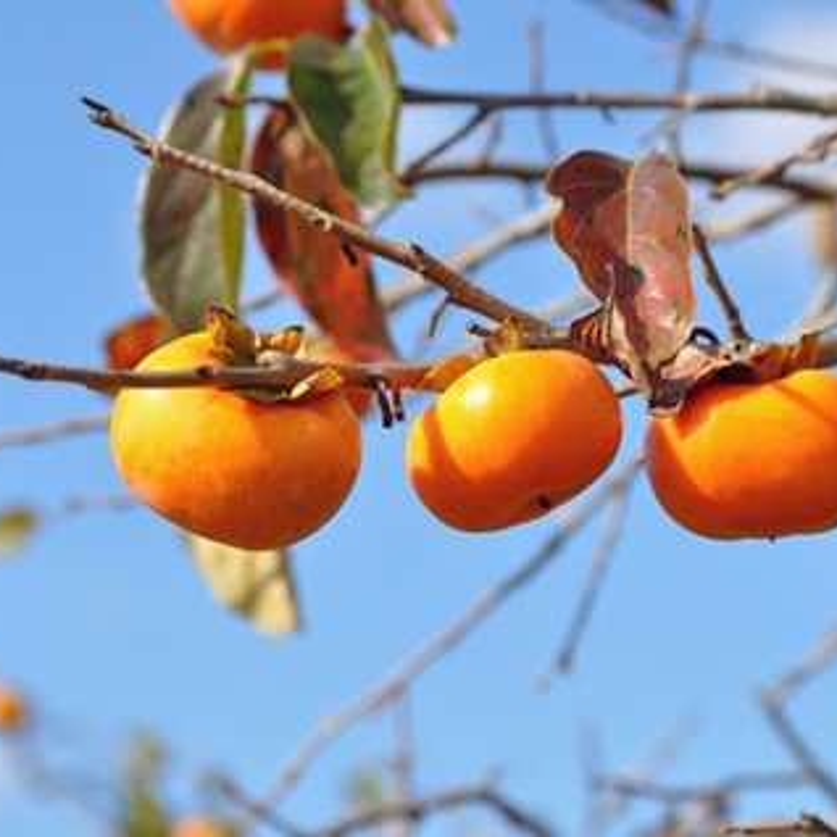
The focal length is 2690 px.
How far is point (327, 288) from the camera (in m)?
1.029
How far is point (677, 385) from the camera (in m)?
0.732
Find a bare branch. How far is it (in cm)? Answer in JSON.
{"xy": [438, 643], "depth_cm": 123.4}
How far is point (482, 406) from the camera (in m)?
0.696
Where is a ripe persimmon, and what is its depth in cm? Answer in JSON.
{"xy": [235, 454], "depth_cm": 68.9}
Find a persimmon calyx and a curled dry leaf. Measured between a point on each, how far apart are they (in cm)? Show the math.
Persimmon calyx: pixel (727, 367), depth: about 72.9 cm
Curled dry leaf: pixel (630, 256), depth: about 77.2 cm
Difference across the image: about 4.1 cm
Depth difference = 77.2 - 72.9 = 4.3 cm
Straight-line distance = sqrt(difference across the image^2 + depth difference^2) = sqrt(4.1^2 + 4.3^2) = 5.9 cm
